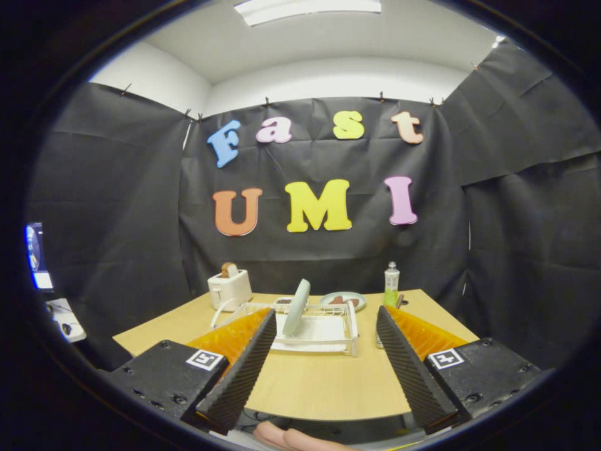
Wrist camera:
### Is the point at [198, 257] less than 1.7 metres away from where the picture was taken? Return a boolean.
true

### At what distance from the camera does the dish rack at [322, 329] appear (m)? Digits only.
0.555

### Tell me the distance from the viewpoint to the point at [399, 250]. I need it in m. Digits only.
0.959

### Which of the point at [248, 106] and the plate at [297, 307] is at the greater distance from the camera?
point at [248, 106]

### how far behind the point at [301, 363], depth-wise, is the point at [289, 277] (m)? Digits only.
0.669

